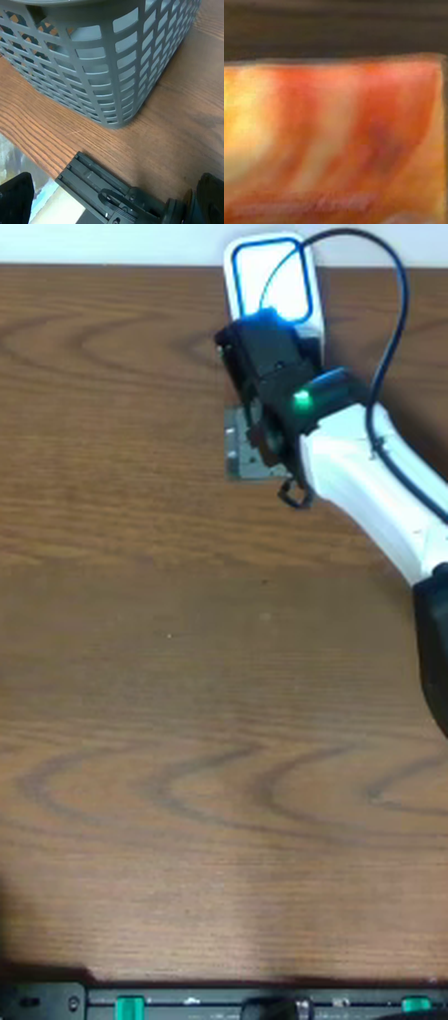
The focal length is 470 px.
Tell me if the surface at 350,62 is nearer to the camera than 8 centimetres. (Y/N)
N.
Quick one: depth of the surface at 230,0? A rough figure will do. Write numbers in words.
Ten centimetres.
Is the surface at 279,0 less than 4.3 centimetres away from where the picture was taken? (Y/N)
N.
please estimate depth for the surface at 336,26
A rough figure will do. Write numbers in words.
Eleven centimetres.
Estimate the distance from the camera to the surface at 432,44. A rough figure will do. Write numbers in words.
Eleven centimetres.
